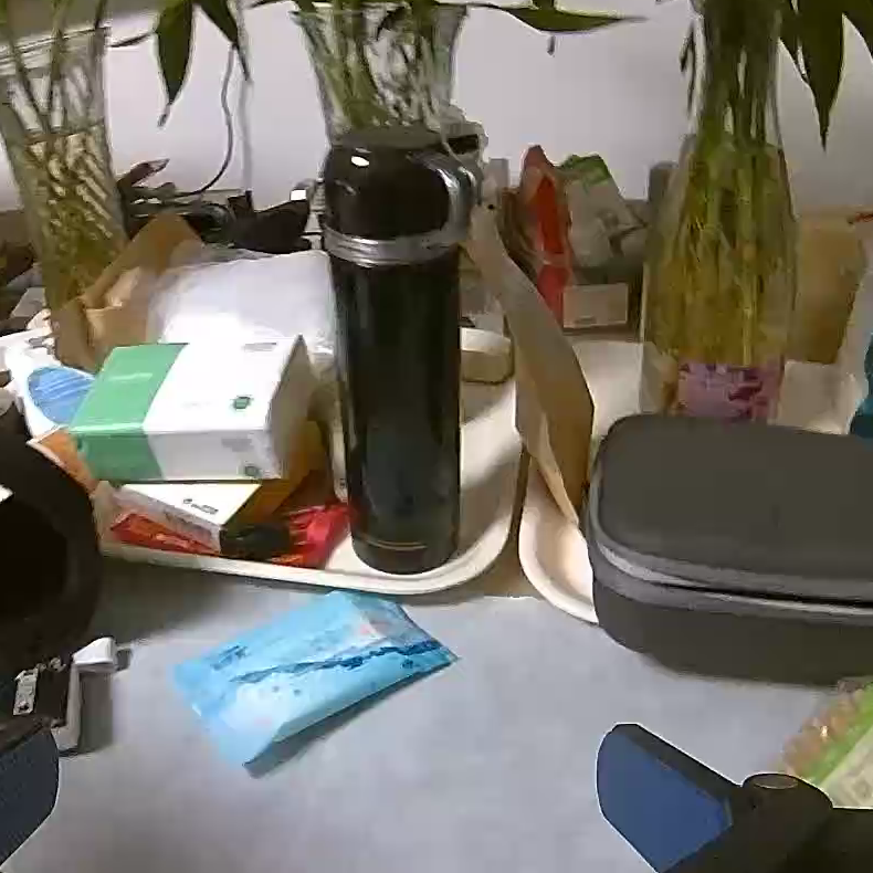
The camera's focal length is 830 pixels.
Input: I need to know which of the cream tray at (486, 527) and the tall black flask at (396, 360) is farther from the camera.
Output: the cream tray
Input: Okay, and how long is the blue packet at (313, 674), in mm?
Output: roughly 122 mm
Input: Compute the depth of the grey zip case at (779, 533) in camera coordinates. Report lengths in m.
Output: roughly 0.349 m
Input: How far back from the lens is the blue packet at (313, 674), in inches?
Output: roughly 15.9 in
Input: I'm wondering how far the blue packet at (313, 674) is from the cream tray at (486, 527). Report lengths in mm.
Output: roughly 145 mm
